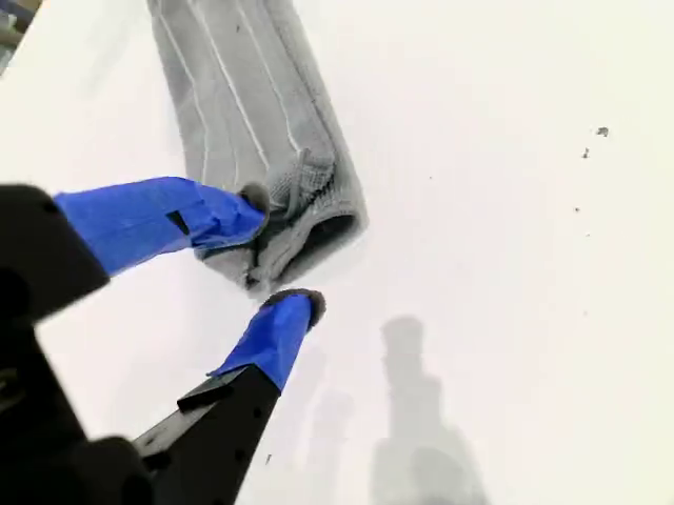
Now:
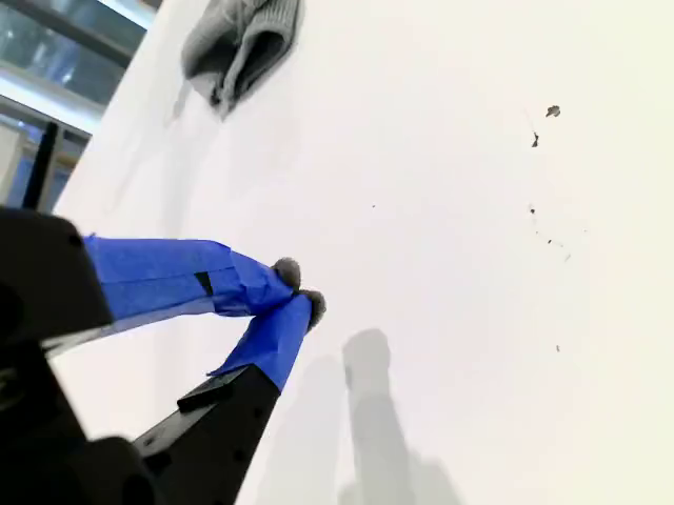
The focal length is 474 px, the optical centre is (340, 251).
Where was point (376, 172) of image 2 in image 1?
[444, 150]
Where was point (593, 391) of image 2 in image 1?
[625, 349]
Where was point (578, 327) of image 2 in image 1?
[619, 305]
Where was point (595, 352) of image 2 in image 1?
[629, 324]
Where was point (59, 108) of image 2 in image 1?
out of view
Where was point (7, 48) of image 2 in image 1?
out of view
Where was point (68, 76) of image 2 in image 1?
out of view
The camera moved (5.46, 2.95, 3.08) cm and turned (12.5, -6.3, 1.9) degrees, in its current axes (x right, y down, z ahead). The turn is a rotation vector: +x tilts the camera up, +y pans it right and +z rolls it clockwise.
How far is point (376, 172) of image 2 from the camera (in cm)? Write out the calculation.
In image 1: (444, 150)
Lens distortion: small
Without the rotation = (444, 150) rotated by (-12.5, 6.3, -1.9) degrees = (495, 249)
Disparity in x = 495 - 376 = 119 px
Pixels from centre = 495 - 340 = 155 px
Depth = (focal length * move right - pixels from centre * move ahead) / disparity = (474 * 5.46 - 155 * 3.08) / 119 = (2588.04 - 477.4) / 119 = 2110.64 / 119 = 17.7 cm
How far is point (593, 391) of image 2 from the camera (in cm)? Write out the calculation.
In image 1: (625, 349)
Lens distortion: small
Without the rotation = (625, 349) rotated by (-12.5, 6.3, -1.9) degrees = (733, 465)
Disparity in x = 733 - 593 = 140 px
Pixels from centre = 733 - 340 = 393 px
Depth = (focal length * move right - pixels from centre * move ahead) / disparity = (474 * 5.46 - 393 * 3.08) / 140 = (2588.04 - 1210.44) / 140 = 1377.6 / 140 = 9.8 cm
